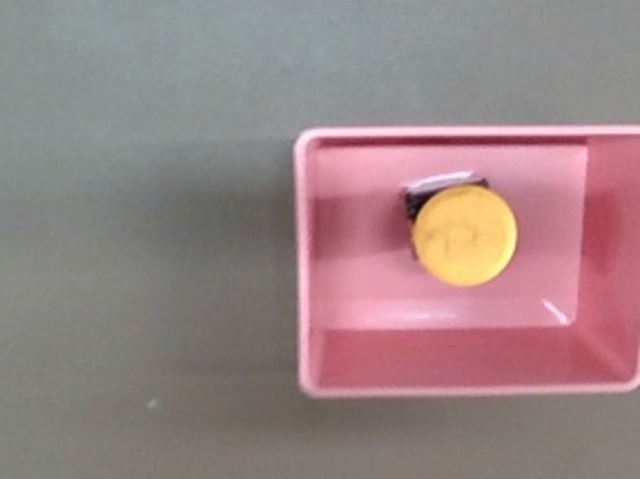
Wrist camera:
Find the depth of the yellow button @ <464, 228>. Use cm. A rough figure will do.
roughly 33 cm
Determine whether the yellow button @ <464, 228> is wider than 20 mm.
yes
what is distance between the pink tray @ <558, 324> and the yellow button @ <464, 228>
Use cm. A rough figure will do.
roughly 12 cm
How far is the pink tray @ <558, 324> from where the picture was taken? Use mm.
roughly 424 mm
